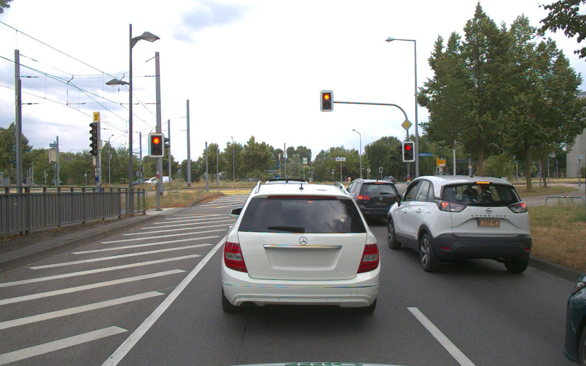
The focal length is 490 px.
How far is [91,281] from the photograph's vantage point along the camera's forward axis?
7.21m

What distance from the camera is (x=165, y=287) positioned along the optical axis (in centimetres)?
685

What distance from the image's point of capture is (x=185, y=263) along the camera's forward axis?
8.71 m

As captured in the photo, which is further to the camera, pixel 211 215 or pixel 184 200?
pixel 184 200

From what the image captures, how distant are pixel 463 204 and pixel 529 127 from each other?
3268 centimetres

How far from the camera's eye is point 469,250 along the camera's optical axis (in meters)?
7.74

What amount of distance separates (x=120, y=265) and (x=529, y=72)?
37.6 meters

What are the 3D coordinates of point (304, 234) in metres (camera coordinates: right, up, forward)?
(0.07, -0.51, 4.84)

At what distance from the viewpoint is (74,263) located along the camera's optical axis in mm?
8625

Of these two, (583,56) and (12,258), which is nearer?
(12,258)

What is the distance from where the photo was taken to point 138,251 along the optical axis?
1000 cm

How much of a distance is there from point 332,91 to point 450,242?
17.6 m

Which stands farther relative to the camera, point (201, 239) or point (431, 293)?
point (201, 239)

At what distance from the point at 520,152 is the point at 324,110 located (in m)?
23.3

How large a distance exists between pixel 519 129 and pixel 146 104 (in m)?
26.0

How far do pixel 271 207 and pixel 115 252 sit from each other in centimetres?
605

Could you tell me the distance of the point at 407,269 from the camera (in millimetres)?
8490

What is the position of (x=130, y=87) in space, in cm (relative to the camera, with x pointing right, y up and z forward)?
(-586, 310, 1724)

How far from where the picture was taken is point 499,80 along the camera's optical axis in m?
31.9

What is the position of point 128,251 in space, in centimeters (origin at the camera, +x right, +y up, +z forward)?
(-349, -140, 1015)

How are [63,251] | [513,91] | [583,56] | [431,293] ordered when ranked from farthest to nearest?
[513,91] → [63,251] → [583,56] → [431,293]

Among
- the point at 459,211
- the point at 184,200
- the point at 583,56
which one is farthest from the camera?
the point at 184,200

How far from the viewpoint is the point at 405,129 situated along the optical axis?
81.2 feet
